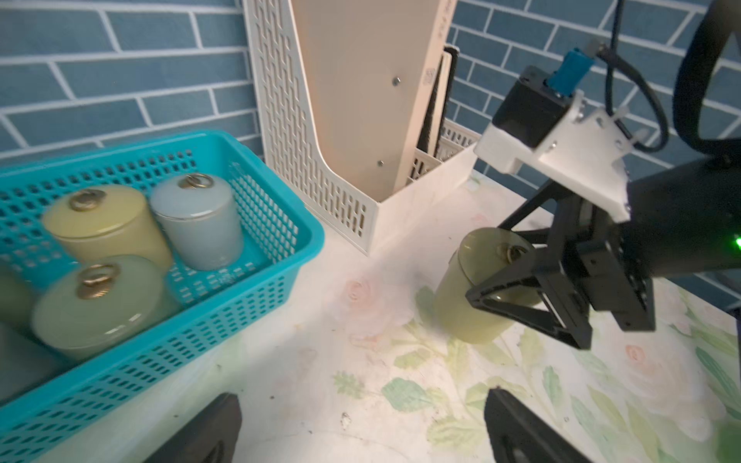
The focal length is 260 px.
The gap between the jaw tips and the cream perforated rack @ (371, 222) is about 0.264 m.
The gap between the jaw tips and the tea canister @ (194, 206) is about 0.268 m.
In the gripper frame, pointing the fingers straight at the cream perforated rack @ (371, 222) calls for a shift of 0.013 m right and 0.041 m down.
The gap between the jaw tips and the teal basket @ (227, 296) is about 0.144 m.
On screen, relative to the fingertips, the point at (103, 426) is lower.
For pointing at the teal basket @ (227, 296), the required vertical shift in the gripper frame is down.
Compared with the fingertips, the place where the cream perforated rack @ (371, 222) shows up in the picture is higher.
